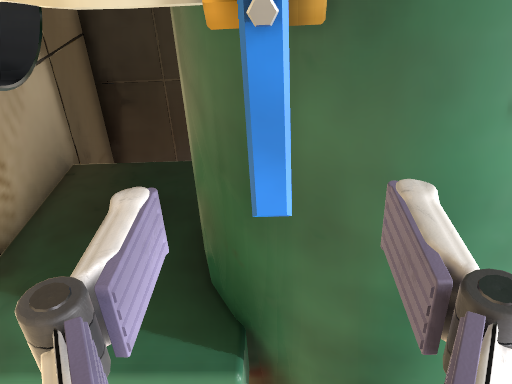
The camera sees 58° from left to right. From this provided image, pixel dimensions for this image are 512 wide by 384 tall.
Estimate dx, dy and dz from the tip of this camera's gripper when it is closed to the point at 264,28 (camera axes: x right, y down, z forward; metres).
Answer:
(-0.002, -0.065, 0.011)

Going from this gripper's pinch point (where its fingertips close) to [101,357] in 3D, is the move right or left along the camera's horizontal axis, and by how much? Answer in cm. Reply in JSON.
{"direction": "left", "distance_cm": 4.1}

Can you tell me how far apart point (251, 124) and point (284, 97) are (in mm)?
15

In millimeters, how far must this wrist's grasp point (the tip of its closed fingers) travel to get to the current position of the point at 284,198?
46

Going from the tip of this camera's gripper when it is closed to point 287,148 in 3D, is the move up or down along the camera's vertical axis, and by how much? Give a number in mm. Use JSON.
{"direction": "up", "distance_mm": 29}

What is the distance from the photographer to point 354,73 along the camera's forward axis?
0.712 feet

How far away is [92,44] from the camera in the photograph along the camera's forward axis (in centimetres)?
72.4

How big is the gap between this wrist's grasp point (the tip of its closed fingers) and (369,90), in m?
0.113

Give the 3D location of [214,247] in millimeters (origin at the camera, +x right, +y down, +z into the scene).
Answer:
(-35, 47, 388)

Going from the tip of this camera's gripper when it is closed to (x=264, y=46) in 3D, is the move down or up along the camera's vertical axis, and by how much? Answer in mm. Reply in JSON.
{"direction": "up", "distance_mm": 60}

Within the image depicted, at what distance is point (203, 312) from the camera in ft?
1.316

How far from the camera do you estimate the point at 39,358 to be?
99 mm

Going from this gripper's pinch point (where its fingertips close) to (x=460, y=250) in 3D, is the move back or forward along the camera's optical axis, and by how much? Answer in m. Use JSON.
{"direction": "back", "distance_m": 0.029}

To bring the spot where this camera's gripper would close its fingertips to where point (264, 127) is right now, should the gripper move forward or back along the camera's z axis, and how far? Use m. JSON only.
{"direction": "forward", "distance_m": 0.029}

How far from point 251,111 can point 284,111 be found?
12 millimetres

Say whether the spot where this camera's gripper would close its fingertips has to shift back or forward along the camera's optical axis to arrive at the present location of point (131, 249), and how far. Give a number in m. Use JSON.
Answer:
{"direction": "back", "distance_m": 0.019}

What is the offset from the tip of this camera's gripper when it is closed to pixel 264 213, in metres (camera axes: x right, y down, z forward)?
(-0.001, -0.004, 0.048)

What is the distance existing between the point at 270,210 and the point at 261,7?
0.077 metres

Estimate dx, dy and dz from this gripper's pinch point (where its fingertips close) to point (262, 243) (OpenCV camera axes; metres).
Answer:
(0.000, 0.023, 0.177)

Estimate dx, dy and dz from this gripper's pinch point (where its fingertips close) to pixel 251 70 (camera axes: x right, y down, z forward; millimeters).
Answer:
(-6, -53, 18)
